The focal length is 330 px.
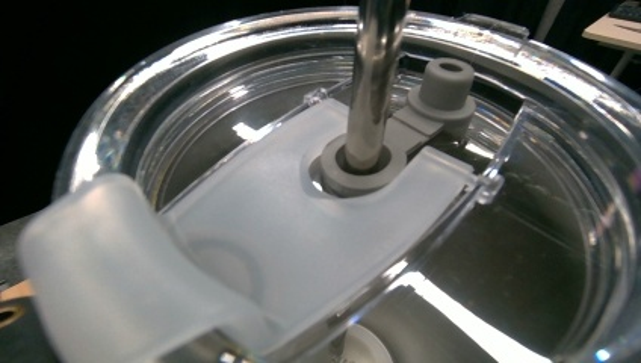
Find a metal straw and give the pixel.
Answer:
[377, 77]

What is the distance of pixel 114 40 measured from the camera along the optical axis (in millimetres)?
1053

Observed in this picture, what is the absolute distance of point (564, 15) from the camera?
1.359 meters

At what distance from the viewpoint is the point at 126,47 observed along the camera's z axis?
42.82 inches

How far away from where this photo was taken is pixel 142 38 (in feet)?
3.628
